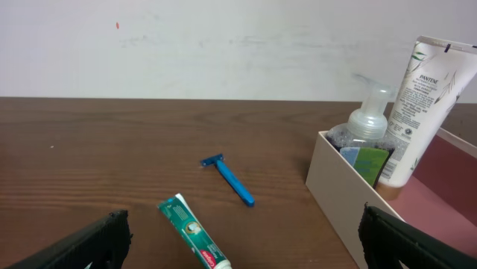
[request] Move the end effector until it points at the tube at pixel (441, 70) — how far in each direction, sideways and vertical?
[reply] 0.216m right and 0.021m up in the gripper's own frame.
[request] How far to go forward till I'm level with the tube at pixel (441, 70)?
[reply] Around 0.190m forward.
